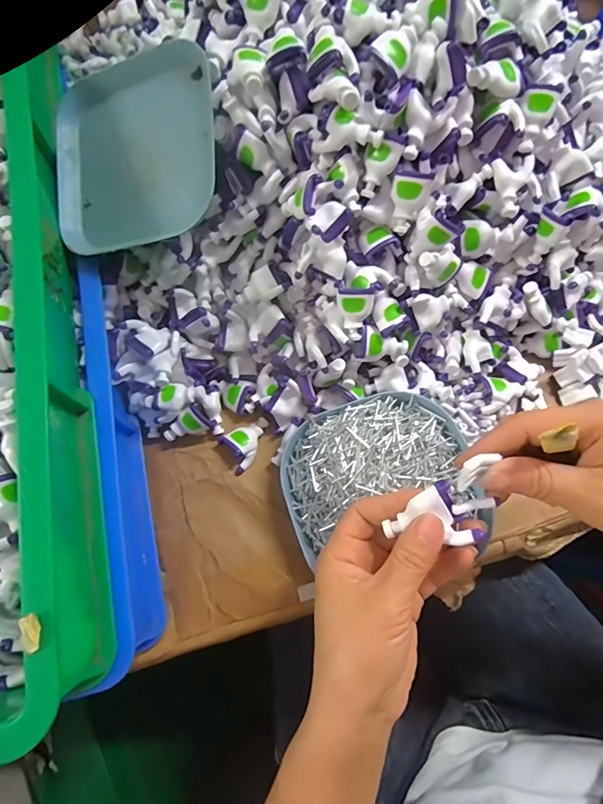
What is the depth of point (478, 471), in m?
0.21
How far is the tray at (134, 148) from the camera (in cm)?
31.7
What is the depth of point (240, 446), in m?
0.34
